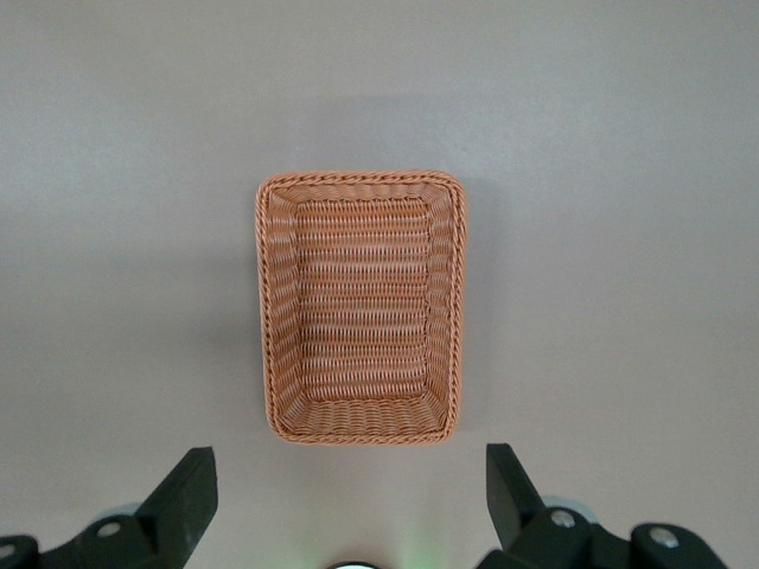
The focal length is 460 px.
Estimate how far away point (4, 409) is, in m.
0.66
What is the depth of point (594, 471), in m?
0.65
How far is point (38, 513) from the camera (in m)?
0.69
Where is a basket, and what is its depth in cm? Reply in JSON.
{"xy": [362, 248], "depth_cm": 59.7}
